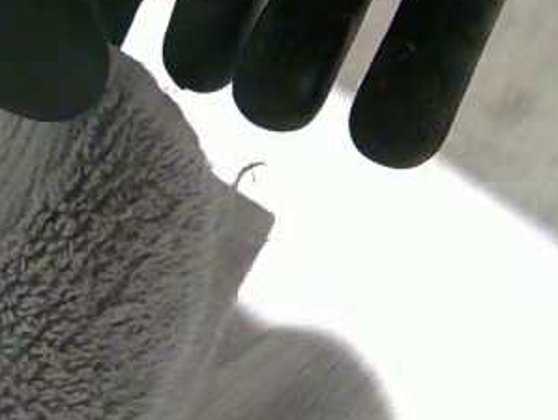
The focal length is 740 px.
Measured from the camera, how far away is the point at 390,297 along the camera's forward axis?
45.1cm

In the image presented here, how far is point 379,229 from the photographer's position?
19.69 inches

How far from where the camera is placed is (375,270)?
46.4 cm

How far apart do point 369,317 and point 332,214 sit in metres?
0.083

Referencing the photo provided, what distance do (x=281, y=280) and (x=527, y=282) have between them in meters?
0.207

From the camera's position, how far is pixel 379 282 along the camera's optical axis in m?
0.457

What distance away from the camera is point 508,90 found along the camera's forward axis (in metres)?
0.622

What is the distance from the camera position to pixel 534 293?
1.747 ft

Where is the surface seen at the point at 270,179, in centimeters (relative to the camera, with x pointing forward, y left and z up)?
(48.5, 0.6, 2.0)

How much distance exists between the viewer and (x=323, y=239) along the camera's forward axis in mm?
463

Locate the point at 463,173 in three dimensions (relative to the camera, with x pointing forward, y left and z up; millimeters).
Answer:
(639, -150, 32)

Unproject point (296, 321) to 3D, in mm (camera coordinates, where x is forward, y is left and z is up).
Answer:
(397, -8, -57)

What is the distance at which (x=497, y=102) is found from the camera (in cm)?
62.9

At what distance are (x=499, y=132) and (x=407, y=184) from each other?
12.1cm

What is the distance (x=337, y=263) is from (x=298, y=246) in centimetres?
2.6

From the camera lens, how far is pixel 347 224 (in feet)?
1.601
